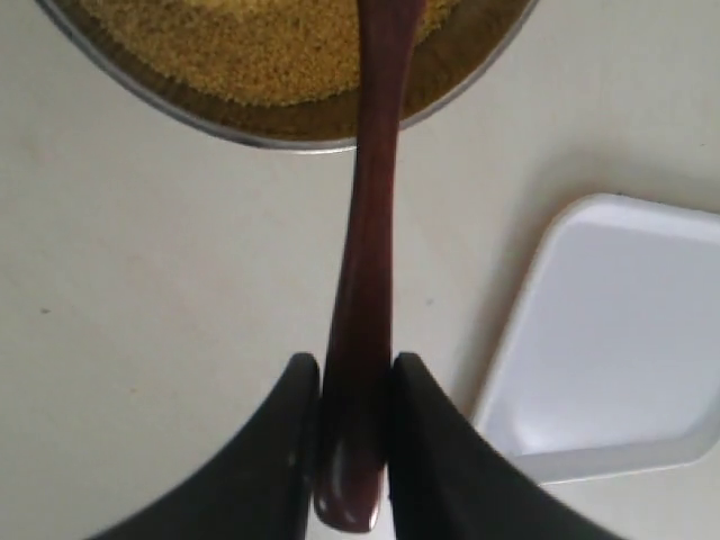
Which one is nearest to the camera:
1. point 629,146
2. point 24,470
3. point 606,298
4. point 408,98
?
point 408,98

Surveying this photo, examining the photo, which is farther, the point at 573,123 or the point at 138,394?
the point at 573,123

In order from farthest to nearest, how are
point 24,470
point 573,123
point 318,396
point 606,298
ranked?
point 606,298
point 573,123
point 24,470
point 318,396

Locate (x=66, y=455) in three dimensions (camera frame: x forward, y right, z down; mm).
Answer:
(226, -118, 85)

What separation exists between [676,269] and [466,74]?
0.857 ft

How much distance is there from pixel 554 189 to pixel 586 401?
166 mm

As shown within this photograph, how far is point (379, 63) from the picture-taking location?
0.10 metres

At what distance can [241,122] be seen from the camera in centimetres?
14.1

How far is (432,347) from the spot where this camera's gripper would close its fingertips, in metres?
0.17

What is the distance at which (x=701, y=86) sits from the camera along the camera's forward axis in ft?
0.94

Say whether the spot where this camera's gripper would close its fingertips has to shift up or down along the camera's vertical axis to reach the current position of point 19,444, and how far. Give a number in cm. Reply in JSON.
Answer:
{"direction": "down", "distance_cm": 4.5}

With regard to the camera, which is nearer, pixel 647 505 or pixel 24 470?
pixel 24 470

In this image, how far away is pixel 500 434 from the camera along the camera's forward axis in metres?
0.34

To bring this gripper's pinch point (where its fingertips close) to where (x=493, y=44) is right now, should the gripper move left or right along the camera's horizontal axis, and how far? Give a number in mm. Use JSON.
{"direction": "right", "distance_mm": 38}

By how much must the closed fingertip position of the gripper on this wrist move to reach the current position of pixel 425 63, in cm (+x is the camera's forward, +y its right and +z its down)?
(4.4, 2.0, -8.6)

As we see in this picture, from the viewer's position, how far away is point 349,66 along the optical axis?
0.531ft

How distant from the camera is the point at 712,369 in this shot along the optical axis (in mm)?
420

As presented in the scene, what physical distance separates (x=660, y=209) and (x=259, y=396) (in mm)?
233

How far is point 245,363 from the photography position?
0.798 ft

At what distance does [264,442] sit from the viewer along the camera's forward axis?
8.1 cm

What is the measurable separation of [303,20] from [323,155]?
0.238 feet

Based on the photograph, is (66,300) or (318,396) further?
(66,300)

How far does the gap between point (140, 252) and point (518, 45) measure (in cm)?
17.1

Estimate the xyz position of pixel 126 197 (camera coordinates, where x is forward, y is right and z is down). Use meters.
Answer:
(0.192, -0.080, -0.017)

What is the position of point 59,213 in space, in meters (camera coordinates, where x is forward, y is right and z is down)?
(0.185, -0.099, -0.011)

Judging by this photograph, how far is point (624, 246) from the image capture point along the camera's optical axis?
0.32 metres

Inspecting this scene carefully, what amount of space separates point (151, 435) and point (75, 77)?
14.9 centimetres
